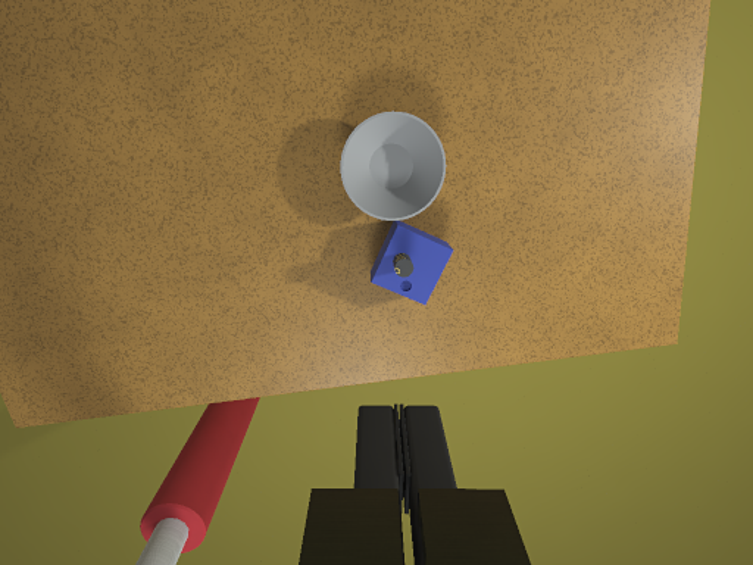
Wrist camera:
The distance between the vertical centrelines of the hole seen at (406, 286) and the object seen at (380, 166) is 12.8 centimeters.
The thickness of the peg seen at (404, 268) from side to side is 2.0 centimeters.
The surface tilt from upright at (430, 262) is 90°.
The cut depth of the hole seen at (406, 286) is 0.5 centimeters.
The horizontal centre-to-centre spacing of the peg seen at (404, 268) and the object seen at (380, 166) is 10.0 centimeters.
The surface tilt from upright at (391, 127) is 40°.
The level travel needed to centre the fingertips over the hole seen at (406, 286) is 6.3 centimeters.
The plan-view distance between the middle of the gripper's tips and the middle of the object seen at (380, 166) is 7.8 centimeters.
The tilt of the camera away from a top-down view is 18°.
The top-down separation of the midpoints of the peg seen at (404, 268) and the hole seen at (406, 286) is 2.9 centimeters.
